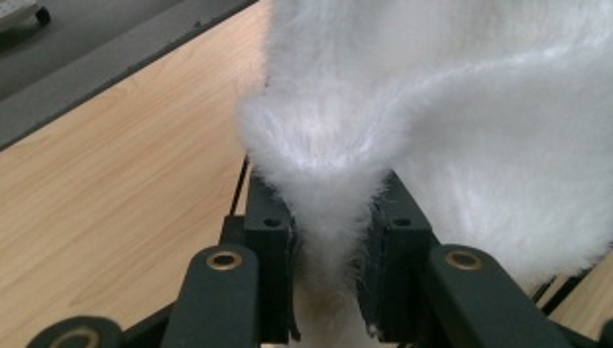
how far away is the spot at [201, 172] from the camera in this shot
about 34.1 cm

how far away is the spot at [333, 46] from the camera in this shot
about 9.0 cm

how far away is the spot at [543, 34] from the camera in this shot
about 9.9 cm

how far away is the spot at [224, 28] from the camera in this shot
about 46.4 cm

how far away is the spot at [403, 329] from the camera in this shot
about 8.3 cm

